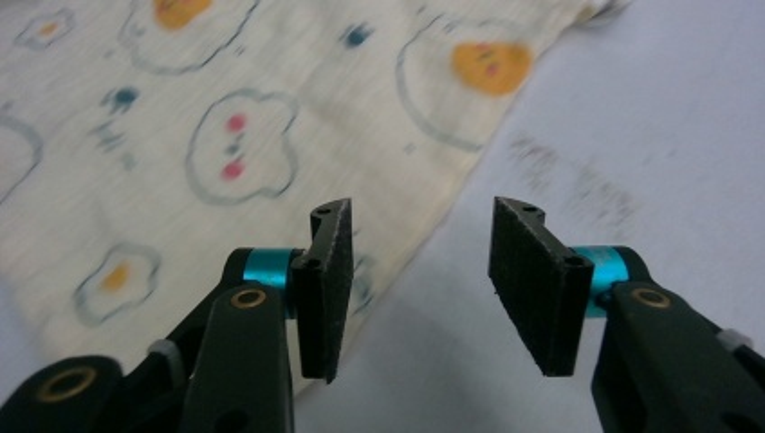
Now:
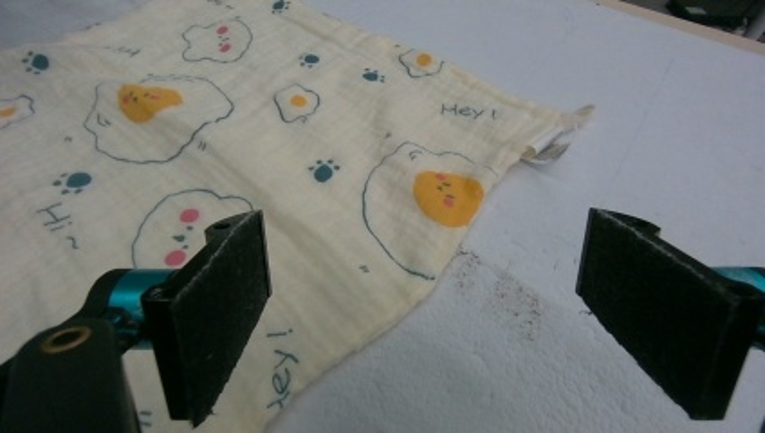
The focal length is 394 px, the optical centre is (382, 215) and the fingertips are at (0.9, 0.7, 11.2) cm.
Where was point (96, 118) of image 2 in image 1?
[133, 28]
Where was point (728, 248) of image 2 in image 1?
out of view
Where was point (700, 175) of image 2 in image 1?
out of view
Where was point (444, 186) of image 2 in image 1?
[486, 56]
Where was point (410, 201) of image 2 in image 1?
[448, 74]
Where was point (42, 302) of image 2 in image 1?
[109, 220]
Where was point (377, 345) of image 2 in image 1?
[442, 227]
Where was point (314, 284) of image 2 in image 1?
[366, 171]
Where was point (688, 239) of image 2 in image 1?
out of view
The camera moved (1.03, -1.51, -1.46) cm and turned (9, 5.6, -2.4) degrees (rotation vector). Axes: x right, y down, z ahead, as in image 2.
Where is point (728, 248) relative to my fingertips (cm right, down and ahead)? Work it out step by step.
Match in image 1: out of view, so can't triangulate
Depth ≈ 17.9 cm
Right of the camera ≈ 15.9 cm
Down from the camera ≈ 1.5 cm
From the fingertips = (right, down, depth) − fingertips = (15.9, 1.5, 17.9) − (0.9, 0.7, 11.2) = (15.0, 0.8, 6.7) cm
Would closing now pinch that exact spot? no
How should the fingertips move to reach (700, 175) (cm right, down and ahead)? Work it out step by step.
Match in image 1: out of view, so can't triangulate
Depth ≈ 20.7 cm
Right of the camera ≈ 17.0 cm
Down from the camera ≈ -2.1 cm
From the fingertips = (right, down, depth) − fingertips = (17.0, -2.1, 20.7) − (0.9, 0.7, 11.2) = (16.1, -2.8, 9.5) cm
Would closing now pinch that exact spot? no
